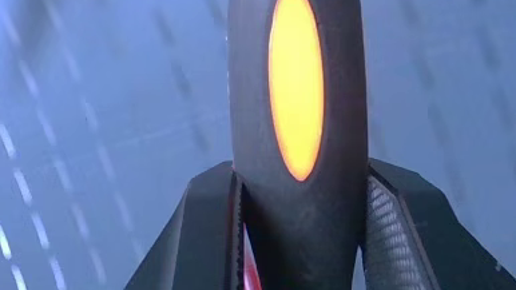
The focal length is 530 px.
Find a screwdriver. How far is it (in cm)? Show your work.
Pixel: (297, 138)
Opposite edges: (235, 170), (364, 164)
Span in pixels = sqrt((364 - 235)^2 + (170 - 164)^2) = 129 px
True span: about 2.1 cm
Depth = focal length * true span / span in pixels = 530 * 2.1 / 129 = 8.6 cm
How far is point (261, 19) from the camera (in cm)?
8.5
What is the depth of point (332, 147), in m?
0.085
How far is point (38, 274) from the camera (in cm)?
23.0
